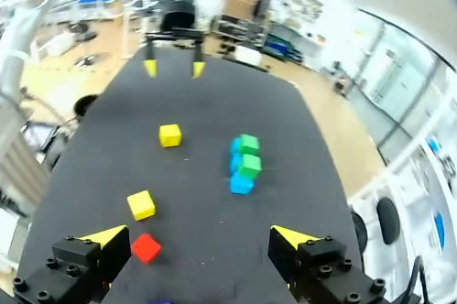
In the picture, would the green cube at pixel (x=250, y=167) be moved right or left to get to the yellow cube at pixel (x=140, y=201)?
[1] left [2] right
[1]
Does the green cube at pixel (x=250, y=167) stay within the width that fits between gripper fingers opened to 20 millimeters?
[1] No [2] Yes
[1]
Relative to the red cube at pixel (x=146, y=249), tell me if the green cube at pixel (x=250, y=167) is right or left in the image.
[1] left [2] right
[2]
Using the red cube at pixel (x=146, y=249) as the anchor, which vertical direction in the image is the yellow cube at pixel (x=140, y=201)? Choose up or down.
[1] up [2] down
[1]
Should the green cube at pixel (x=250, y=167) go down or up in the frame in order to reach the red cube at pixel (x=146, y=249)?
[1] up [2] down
[2]
